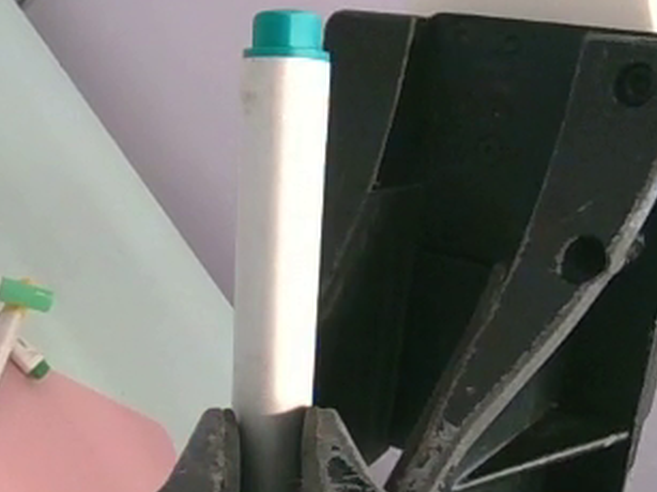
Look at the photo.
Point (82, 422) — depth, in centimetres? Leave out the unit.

50.6

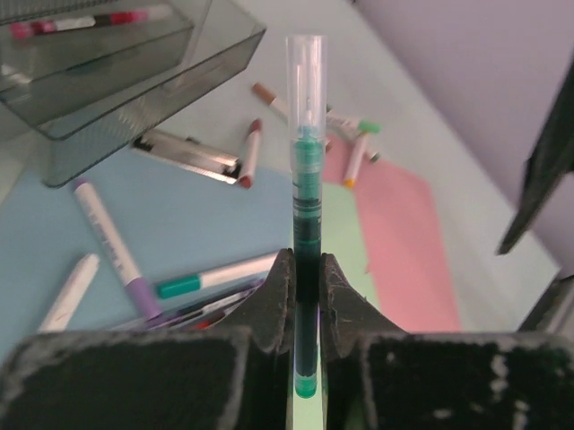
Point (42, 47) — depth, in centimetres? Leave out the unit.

26.6

